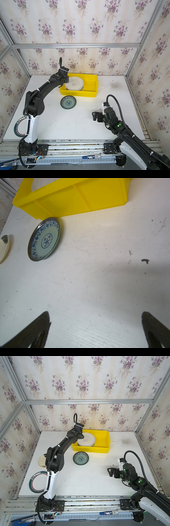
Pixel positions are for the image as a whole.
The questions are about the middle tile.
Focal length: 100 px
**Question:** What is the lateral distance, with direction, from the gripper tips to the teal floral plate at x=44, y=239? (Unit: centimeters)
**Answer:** left by 17.5

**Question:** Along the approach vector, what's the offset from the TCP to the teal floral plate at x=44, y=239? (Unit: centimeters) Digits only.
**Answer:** 27.4

